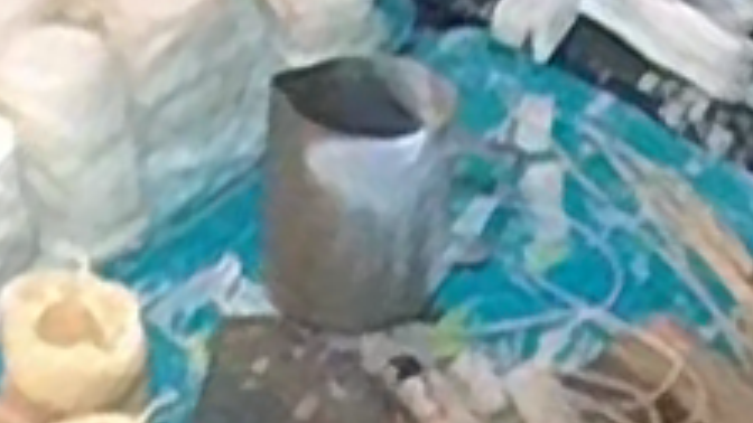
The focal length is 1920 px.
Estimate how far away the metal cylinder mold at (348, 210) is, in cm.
93.5
